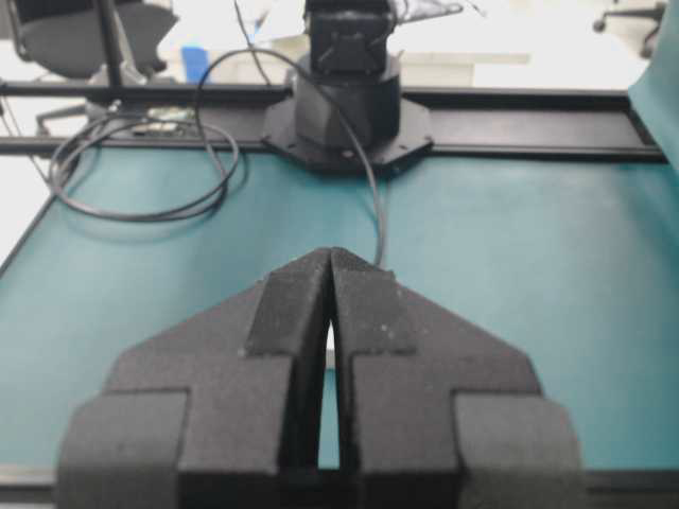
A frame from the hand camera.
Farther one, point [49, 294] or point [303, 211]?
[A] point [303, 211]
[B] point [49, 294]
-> [A] point [303, 211]
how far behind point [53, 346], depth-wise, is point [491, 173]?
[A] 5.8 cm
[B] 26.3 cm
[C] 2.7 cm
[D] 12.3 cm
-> [B] 26.3 cm
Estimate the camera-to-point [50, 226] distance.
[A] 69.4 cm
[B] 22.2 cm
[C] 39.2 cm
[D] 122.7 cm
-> [A] 69.4 cm
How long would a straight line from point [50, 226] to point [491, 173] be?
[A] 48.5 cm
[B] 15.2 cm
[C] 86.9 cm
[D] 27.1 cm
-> [A] 48.5 cm
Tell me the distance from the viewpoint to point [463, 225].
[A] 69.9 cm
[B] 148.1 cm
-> [A] 69.9 cm
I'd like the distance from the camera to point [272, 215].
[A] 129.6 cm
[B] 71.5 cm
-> [B] 71.5 cm
